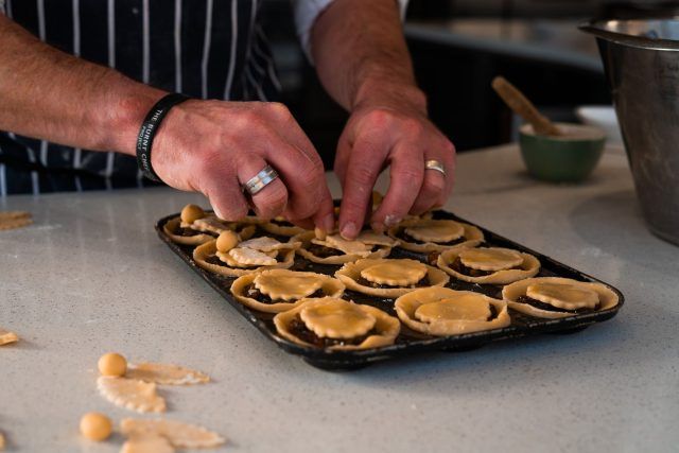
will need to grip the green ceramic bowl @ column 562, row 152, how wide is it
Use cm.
Maybe 8.7 cm.
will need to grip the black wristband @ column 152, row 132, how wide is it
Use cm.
Maybe 1.3 cm.
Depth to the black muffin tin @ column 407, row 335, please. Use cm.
The black muffin tin @ column 407, row 335 sits about 98.6 cm away.
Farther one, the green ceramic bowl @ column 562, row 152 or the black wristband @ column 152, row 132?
The farther one is the green ceramic bowl.
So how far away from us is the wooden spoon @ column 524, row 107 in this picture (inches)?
The depth is 58.1 in.
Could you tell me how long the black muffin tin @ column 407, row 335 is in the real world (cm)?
I make the black muffin tin @ column 407, row 335 about 32.9 cm.
